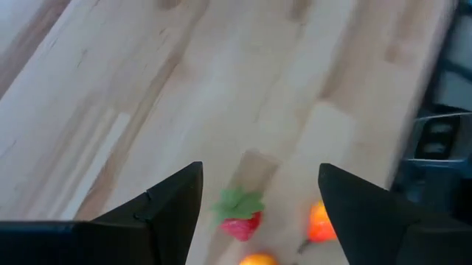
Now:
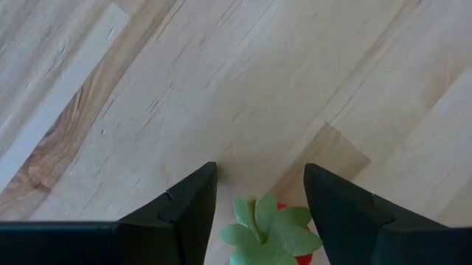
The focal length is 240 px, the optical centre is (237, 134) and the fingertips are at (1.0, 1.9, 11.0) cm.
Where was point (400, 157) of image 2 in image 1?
[294, 158]
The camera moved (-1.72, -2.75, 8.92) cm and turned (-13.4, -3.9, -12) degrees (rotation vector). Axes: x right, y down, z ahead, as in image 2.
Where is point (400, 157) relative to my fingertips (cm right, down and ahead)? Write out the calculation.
Same point in image 1: (294, 158)
Lens distortion: small
Corrected for the turn = (294, 158) rotated by (13.4, 3.9, 12) degrees = (311, 115)
Disparity in x = 311 - 400 = -89 px
Pixels from centre = 311 - 237 = 74 px
Depth = (focal length * move right - pixels from centre * move ahead) / disparity = (240 * (-1.72) - 74 * 8.92) / (-89) = (-412.8 - 660.08) / (-89) = -1072.88 / (-89) = 12.1 cm
Right of the camera = (x - centre x) * depth / focal length = (400 - 237) * 12.1 / 240 = 8.2 cm
Down from the camera = (y - centre y) * depth / focal length = (157 - 134) * 12.1 / 240 = 1.2 cm
From the fingertips = (right, down, depth) - fingertips = (8.2, 1.2, 12.1) - (1.0, 1.9, 11.0) = (7.2, -0.7, 1.1) cm
Between the fingers? no
